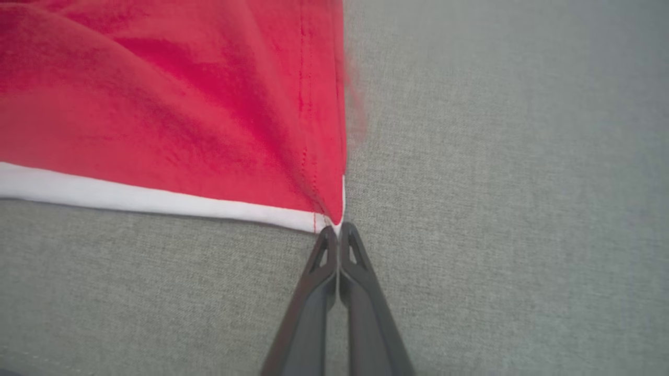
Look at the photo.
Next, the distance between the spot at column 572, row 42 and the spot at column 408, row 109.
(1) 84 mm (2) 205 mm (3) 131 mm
(3)
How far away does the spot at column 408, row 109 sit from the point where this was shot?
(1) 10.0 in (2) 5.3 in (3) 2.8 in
(2)
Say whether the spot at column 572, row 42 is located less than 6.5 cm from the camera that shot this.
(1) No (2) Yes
(1)
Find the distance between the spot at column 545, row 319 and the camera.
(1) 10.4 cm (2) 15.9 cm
(1)
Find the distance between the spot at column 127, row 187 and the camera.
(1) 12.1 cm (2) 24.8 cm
(1)
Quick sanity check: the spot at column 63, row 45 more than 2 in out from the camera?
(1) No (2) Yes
(2)
